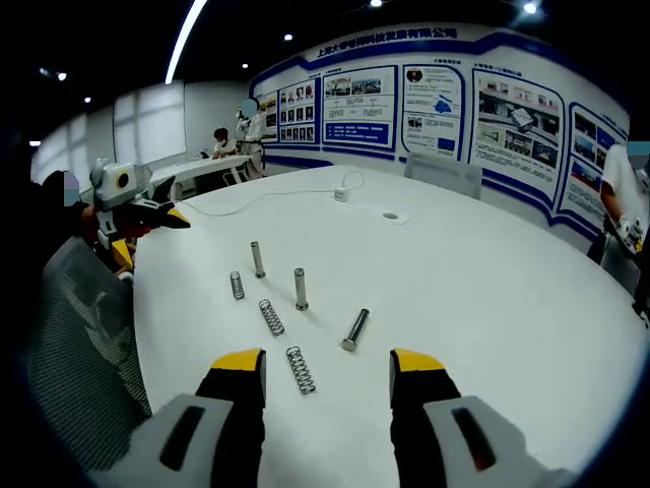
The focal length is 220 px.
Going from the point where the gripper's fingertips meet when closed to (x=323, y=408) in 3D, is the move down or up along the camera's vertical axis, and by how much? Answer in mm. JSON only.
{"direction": "down", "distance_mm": 81}

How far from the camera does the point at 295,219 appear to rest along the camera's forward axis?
51.5 cm

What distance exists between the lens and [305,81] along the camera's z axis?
2533mm

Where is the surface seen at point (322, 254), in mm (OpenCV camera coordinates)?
(-12, 6, 381)

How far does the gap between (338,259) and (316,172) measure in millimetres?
798

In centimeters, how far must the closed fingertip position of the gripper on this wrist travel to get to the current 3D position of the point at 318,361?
9.5

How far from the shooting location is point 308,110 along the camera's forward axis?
9.030 ft

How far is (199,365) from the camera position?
18.0 cm

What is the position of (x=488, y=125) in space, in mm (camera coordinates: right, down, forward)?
(1453, -1148, 1294)

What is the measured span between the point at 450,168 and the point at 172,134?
4.606 metres

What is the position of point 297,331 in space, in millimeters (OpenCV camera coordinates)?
(-37, 94, 236)

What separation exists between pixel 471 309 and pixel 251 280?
338 millimetres

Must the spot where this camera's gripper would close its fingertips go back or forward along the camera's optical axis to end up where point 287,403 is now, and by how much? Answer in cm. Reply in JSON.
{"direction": "forward", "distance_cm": 3.4}

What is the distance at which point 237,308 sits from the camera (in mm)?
261

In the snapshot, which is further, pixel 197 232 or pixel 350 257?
pixel 197 232

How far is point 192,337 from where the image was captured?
0.211m

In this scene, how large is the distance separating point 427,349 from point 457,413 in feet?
0.616

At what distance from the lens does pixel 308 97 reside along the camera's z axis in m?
2.634

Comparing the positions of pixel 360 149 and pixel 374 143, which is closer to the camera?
pixel 374 143

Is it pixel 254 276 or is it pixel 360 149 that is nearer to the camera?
pixel 254 276

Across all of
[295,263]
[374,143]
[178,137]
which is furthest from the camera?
[178,137]

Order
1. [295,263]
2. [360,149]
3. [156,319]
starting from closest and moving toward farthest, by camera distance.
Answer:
[156,319]
[295,263]
[360,149]

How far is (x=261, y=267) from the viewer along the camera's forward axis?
317 millimetres

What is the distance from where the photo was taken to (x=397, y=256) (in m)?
0.377

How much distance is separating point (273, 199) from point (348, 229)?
0.304 meters

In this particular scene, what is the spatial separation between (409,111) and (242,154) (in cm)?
207.5

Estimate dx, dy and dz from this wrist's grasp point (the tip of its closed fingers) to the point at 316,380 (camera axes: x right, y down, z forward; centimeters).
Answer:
(-1.6, 6.5, 5.7)
